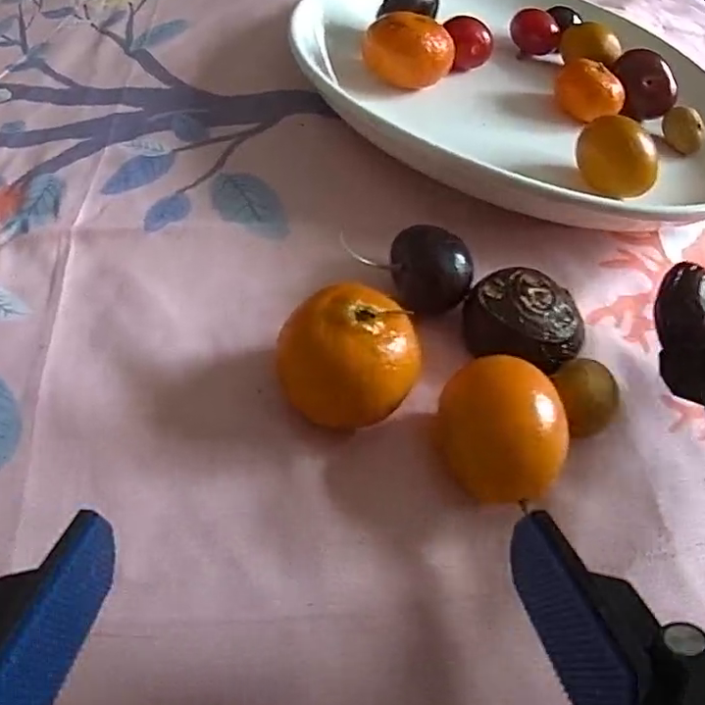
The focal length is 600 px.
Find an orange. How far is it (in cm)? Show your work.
Location: (350, 345)
Opposite edges: (295, 409), (399, 305)
Apparent span = sqrt((399 - 295)^2 + (409 - 305)^2) = 147 px
True span: about 4.0 cm
Depth = focal length * true span / apparent span = 600 * 4.0 / 147 = 16.3 cm
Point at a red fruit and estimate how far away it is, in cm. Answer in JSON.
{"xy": [470, 35], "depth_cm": 27.6}
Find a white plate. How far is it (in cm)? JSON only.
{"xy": [486, 132], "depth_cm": 26.0}
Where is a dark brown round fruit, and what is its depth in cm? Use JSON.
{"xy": [525, 314], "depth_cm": 17.8}
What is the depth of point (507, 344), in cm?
17.8
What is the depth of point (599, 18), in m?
0.323
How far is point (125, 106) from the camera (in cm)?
27.5
